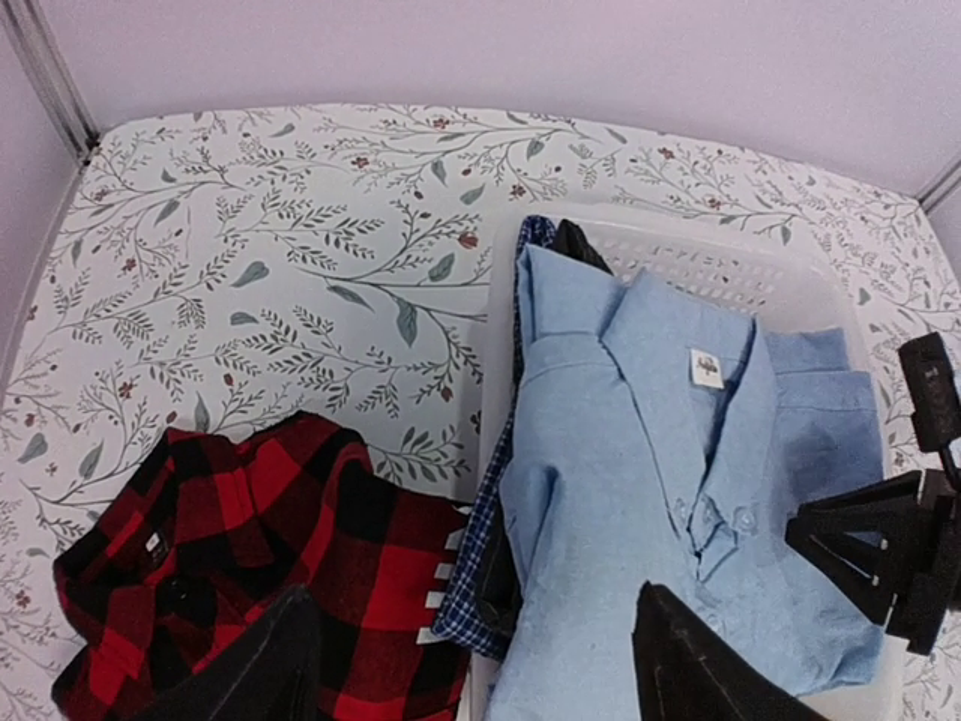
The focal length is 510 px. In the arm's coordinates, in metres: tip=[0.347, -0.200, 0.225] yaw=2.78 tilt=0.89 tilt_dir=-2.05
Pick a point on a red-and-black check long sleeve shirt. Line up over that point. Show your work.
Red-and-black check long sleeve shirt: pixel (254, 527)
Going straight down, the gripper lands at: (442, 596)
Gap right in the image ≈ -0.099 m
Gap up in the image ≈ 0.028 m
Image right, in the arm's axes = (cos(yaw), sin(yaw)) = (cos(2.78), sin(2.78)) = (-0.935, 0.354)
Image up, in the arm's axes = (-sin(yaw), cos(yaw)) = (-0.354, -0.935)
Move = gap right × image right + gap up × image up = -0.099 × (-0.935, 0.354) + 0.028 × (-0.354, -0.935) = (0.083, -0.061) m
New position = tip + move = (0.347, -0.200) + (0.083, -0.061) = (0.430, -0.261) m
Length of the move = √(0.083² + (-0.061)²) = 0.103 m
Lined up before moving (within 0.02 m)? 0.103 ≥ 0.02, so no
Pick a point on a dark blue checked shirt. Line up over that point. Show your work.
Dark blue checked shirt: pixel (475, 555)
Going straight down, the gripper lands at: (442, 596)
Gap right in the image ≈ 0.012 m
Gap up in the image ≈ 0.016 m
Image right, in the arm's axes = (cos(yaw), sin(yaw)) = (cos(2.78), sin(2.78)) = (-0.935, 0.354)
Image up, in the arm's axes = (-sin(yaw), cos(yaw)) = (-0.354, -0.935)
Move = gap right × image right + gap up × image up = 0.012 × (-0.935, 0.354) + 0.016 × (-0.354, -0.935) = (-0.017, -0.011) m
New position = tip + move = (0.347, -0.200) + (-0.017, -0.011) = (0.330, -0.211) m
Length of the move = √((-0.017)² + (-0.011)²) = 0.02025 m
Lined up before moving (within 0.02 m)? 0.02025 ≥ 0.02, so no
